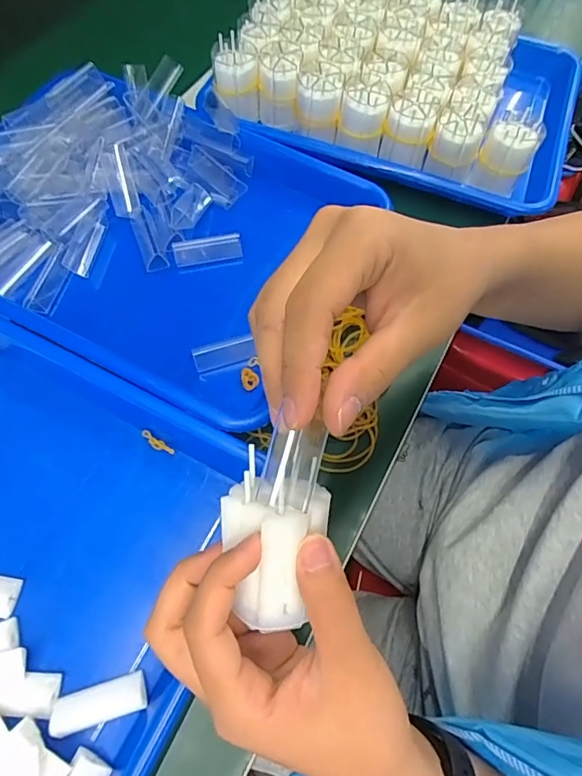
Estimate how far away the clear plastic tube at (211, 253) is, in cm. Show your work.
Endpoints: (172, 257), (242, 246)
Physical size ≈ 5.7 cm
Apparent size = √((242 − 172)² + (257 − 246)²) = 71 px
Focal length ≈ 490 px
Depth = focal length × physical size ÷ apparent size = 490 × 5.7 ÷ 71 = 39.3 cm
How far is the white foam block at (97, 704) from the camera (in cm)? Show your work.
Endpoints: (48, 722), (146, 688)
Physical size ≈ 5.4 cm
Apparent size = √((146 − 48)² + (722 − 688)²) = 104 px
Depth = focal length × physical size ÷ apparent size = 490 × 5.4 ÷ 104 = 25.4 cm
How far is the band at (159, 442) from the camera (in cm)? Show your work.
Endpoints: (141, 433), (174, 454)
Physical size ≈ 2.6 cm
Apparent size = √((174 − 141)² + (454 − 433)²) = 39 px
Depth = focal length × physical size ÷ apparent size = 490 × 2.6 ÷ 39 = 32.7 cm
